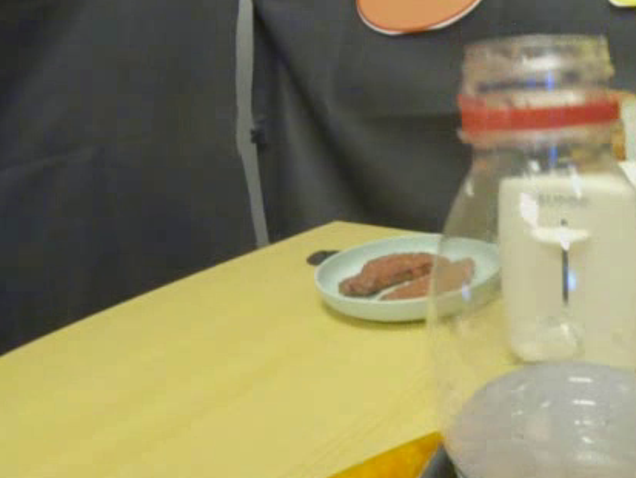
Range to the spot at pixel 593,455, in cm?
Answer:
It's roughly 8.5 cm from the lens.
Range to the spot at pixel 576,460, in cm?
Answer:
It's roughly 8.7 cm from the lens.
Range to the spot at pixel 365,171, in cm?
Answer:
It's roughly 85.8 cm from the lens.
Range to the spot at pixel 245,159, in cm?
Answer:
It's roughly 104.6 cm from the lens.
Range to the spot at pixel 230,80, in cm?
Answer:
It's roughly 99.5 cm from the lens.
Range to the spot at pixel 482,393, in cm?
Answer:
It's roughly 9.9 cm from the lens.
